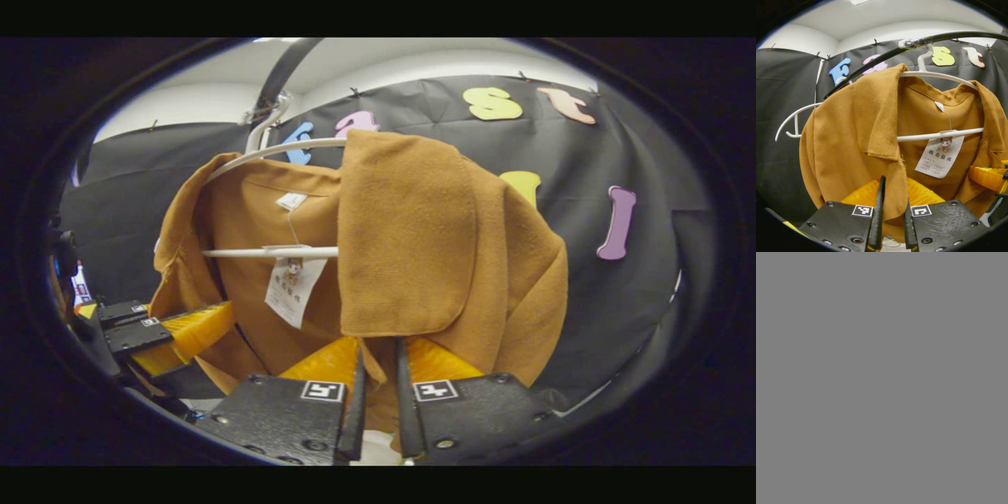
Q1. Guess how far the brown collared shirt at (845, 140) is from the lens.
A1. 12.6cm.

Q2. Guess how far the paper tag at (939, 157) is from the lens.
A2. 13.5cm.

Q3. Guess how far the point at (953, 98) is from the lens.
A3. 14.7cm.

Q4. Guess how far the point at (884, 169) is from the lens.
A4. 11.3cm.

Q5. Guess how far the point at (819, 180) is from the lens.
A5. 11.0cm.

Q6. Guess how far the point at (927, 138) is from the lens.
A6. 13.2cm.

